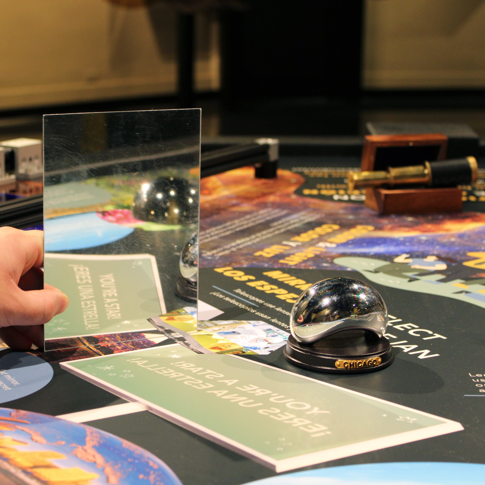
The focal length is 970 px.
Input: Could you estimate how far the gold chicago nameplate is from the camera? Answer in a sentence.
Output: Seen from the camera, the gold chicago nameplate lies at a depth of 25.4 inches.
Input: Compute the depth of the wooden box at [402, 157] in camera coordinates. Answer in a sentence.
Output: The estimated depth of the wooden box at [402, 157] from the camera is 45.9 inches.
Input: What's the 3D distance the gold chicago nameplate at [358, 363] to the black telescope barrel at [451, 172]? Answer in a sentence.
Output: The vector from the gold chicago nameplate at [358, 363] to the black telescope barrel at [451, 172] has a length of 20.3 inches.
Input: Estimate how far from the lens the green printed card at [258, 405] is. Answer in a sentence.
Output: The distance between the lens and the green printed card at [258, 405] is 23.6 inches.
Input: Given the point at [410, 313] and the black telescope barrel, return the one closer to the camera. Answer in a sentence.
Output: Looking at the point at [410, 313] and the black telescope barrel, what sits nearer the lens is the point at [410, 313].
